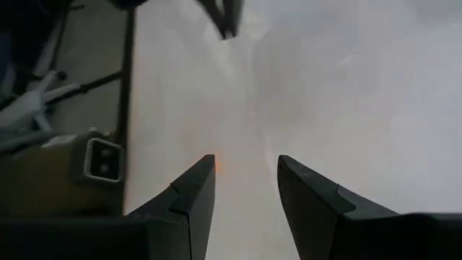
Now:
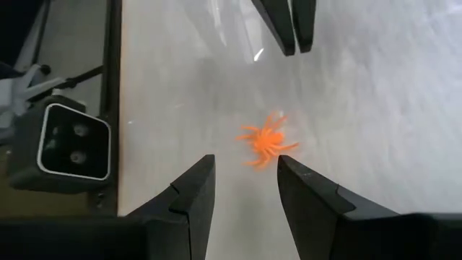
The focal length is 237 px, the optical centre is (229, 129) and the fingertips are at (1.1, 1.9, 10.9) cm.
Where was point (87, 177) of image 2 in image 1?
[110, 179]
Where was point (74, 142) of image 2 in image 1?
[102, 160]
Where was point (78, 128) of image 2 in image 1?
[104, 151]
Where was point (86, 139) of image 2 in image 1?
[108, 157]
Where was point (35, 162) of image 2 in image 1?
[82, 172]
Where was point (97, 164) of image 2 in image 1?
[114, 171]
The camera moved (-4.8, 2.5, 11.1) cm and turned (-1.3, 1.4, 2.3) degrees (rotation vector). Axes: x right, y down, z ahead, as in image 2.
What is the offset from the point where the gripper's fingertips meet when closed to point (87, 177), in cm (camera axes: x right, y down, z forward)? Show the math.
Match in image 1: (110, 179)
Lens distortion: small
Without the rotation = (110, 179) rotated by (1.3, -1.4, -2.3) degrees = (105, 179)
Parallax in x = 105 − 87 = 18 px
Pixels from centre = 105 − 229 = -124 px
Depth = (focal length × move right − pixels from centre × move ahead) ÷ parallax = (237 × (-4.8) − (-124) × 11.1) ÷ 18 = (-1137.6 − (-1376.4)) ÷ 18 = 238.8 ÷ 18 = 13.3 cm
Right of the camera = (x − centre x) × depth ÷ focal length = (87 − 229) × 13.3 ÷ 237 = -8.0 cm
Down from the camera = (y − centre y) × depth ÷ focal length = (177 − 129) × 13.3 ÷ 237 = 2.7 cm
From the fingertips = (right, down, depth) − fingertips = (-8.0, 2.7, 13.3) − (1.1, 1.9, 10.9) = (-9.1, 0.8, 2.4) cm
Is that point where the fingertips would close? no
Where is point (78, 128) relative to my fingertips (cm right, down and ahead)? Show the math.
Match in image 1: (104, 151)
Lens distortion: small
Without the rotation = (104, 151) rotated by (1.3, -1.4, -2.3) degrees = (98, 151)
Parallax in y = 151 − 128 = 23 px
Pixels from centre = 151 − 129 = 22 px
Depth = (focal length × move down − pixels from centre × move ahead) ÷ parallax = (237 × 2.5 − 22 × 11.1) ÷ 23 = (592.5 − 244.2) ÷ 23 = 348.3 ÷ 23 = 15.1 cm
Right of the camera = (x − centre x) × depth ÷ focal length = (78 − 229) × 15.1 ÷ 237 = -9.6 cm
Down from the camera = (y − centre y) × depth ÷ focal length = (128 − 129) × 15.1 ÷ 237 = -0.1 cm
From the fingertips = (right, down, depth) − fingertips = (-9.6, -0.1, 15.1) − (1.1, 1.9, 10.9) = (-10.7, -2.0, 4.2) cm
Is that point where the fingertips would close? no
